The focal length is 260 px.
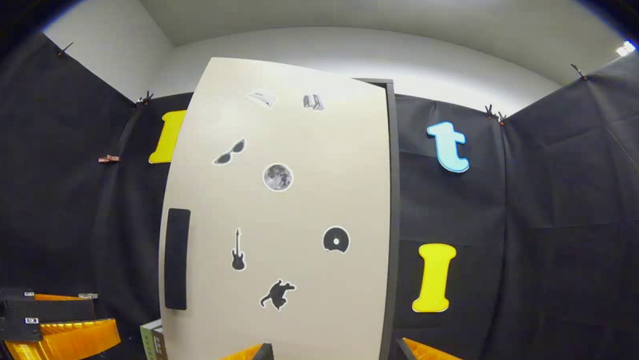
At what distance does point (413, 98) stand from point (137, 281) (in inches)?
57.77

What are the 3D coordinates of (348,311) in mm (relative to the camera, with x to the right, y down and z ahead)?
(44, 221, 333)

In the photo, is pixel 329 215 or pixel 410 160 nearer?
pixel 329 215

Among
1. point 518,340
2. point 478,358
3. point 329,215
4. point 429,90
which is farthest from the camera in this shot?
point 429,90

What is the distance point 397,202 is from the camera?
16.13 inches

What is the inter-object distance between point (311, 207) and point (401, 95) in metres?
0.946

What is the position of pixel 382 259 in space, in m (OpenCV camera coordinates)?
(0.100, 0.138, 0.374)

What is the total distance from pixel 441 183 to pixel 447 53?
39.65 inches

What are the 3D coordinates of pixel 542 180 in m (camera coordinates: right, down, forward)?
(0.872, -0.060, 0.735)

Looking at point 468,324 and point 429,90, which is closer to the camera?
point 468,324

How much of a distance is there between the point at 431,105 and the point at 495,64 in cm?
83.2

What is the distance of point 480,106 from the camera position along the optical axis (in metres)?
1.103

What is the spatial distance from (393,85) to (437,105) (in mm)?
697

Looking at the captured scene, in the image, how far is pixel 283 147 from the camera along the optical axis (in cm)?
38.3

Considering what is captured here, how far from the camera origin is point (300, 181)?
376 mm

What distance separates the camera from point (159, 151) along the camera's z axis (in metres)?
0.953

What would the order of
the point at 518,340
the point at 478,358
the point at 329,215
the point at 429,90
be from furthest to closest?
1. the point at 429,90
2. the point at 478,358
3. the point at 518,340
4. the point at 329,215

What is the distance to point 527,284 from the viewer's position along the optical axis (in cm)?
66.9

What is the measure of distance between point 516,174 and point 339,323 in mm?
1043

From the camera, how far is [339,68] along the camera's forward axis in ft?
4.051

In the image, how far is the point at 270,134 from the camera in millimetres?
383

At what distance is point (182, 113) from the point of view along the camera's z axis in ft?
3.338
